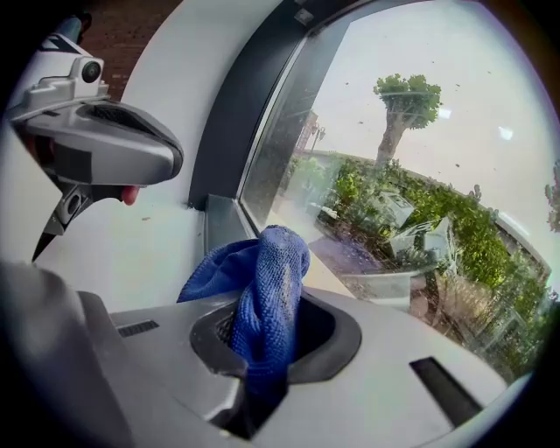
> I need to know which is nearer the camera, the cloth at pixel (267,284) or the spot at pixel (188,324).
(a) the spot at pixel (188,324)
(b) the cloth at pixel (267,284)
a
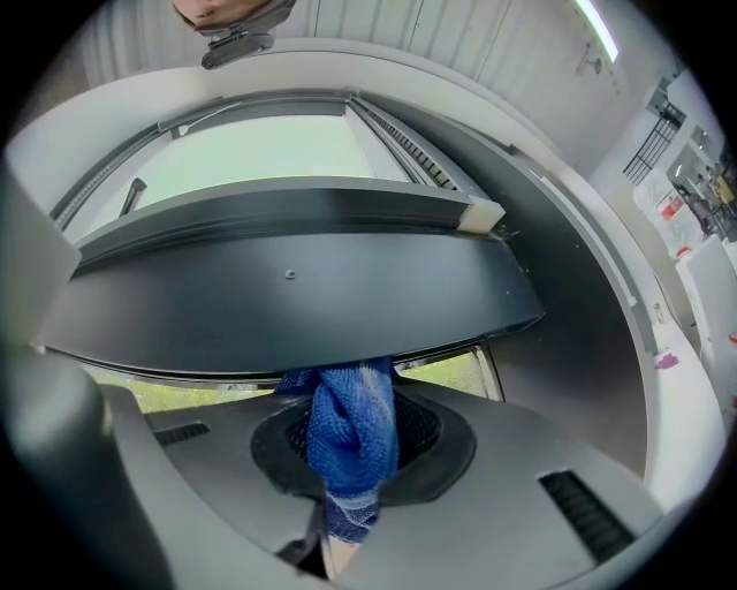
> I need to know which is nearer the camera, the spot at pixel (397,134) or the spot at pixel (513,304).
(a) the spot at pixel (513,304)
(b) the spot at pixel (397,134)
a
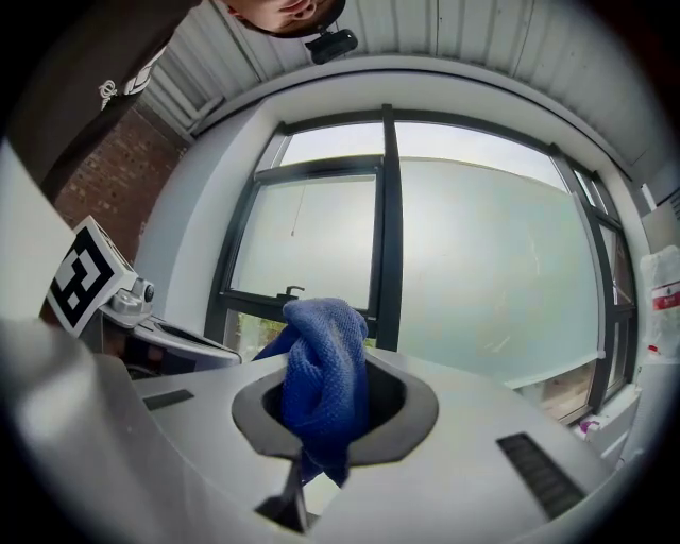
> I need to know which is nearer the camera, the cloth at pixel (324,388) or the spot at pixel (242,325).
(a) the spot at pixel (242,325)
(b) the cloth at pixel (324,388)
b
